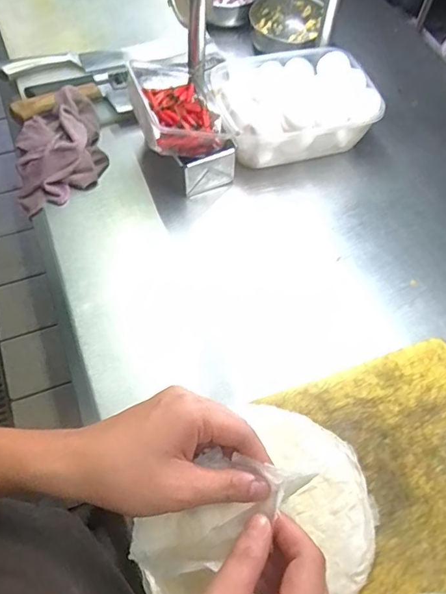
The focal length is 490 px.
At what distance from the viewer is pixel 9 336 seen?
1.508 meters

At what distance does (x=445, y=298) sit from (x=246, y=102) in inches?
15.31

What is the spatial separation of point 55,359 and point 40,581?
1.262 m

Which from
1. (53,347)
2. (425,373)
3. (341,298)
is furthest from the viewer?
(53,347)

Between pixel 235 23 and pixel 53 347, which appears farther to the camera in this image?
pixel 53 347

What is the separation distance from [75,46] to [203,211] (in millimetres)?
429

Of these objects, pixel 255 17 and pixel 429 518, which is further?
pixel 255 17

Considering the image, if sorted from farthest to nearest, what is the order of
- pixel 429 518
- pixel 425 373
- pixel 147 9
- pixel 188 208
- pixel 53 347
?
pixel 53 347 → pixel 147 9 → pixel 188 208 → pixel 425 373 → pixel 429 518

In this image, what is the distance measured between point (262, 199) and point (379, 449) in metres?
0.377

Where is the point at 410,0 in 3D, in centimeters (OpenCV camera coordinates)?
(85.2, -135.0, 221.6)

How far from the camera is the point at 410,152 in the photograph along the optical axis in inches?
30.35

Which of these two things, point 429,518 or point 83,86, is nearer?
point 429,518

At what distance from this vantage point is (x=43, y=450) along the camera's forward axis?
1.021 ft

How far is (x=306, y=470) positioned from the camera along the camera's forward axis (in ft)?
1.593

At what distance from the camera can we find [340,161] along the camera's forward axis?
2.461ft

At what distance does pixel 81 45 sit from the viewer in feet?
2.836

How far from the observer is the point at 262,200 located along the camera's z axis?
710 millimetres

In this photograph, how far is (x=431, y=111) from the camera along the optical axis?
82.8cm

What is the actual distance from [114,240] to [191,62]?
0.291m

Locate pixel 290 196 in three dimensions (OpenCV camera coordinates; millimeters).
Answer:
(100, -148, 715)

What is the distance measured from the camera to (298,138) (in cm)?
68.2

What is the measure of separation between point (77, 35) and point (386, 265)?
683 mm

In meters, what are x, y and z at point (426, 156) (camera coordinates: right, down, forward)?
(0.322, -0.224, 0.774)
